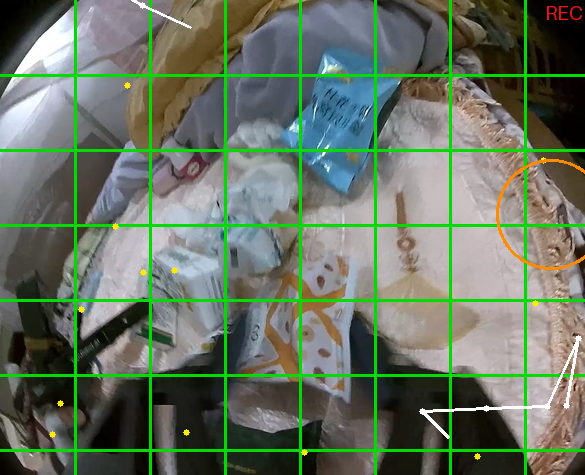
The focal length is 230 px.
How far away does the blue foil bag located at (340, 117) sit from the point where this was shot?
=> about 14.6 centimeters
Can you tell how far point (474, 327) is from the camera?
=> about 8.0 centimeters
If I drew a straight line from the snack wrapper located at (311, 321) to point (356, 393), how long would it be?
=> about 4.7 centimeters
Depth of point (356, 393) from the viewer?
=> about 9.9 centimeters
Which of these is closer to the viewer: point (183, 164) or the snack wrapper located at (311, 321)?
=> the snack wrapper located at (311, 321)
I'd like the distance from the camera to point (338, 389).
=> about 8.5 centimeters
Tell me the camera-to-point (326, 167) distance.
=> about 16.1 centimeters
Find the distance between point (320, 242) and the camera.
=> about 16.5 centimeters
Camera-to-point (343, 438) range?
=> about 8.7 centimeters
